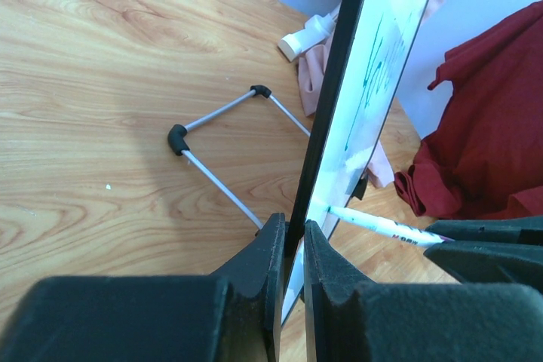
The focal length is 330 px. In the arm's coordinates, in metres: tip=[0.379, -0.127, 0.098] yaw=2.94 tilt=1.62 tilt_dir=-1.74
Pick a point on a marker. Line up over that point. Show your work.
Marker: pixel (382, 225)
Going straight down, the gripper lands at: (294, 224)
Offset right in the picture ≈ 0.062 m
Offset up in the picture ≈ 0.025 m
Picture right, in the arm's axes = (cos(yaw), sin(yaw)) = (cos(2.94), sin(2.94)) = (-0.980, 0.200)
Picture up, in the arm's axes = (-sin(yaw), cos(yaw)) = (-0.200, -0.980)
Move = offset right × picture right + offset up × picture up = 0.062 × (-0.980, 0.200) + 0.025 × (-0.200, -0.980) = (-0.066, -0.012) m
Goal = tip + move = (0.379, -0.127) + (-0.066, -0.012) = (0.313, -0.139) m
Distance to move = √((-0.066)² + (-0.012)²) = 0.067 m
Lined up to begin with (within 0.02 m)? 0.067 ≥ 0.02, so no
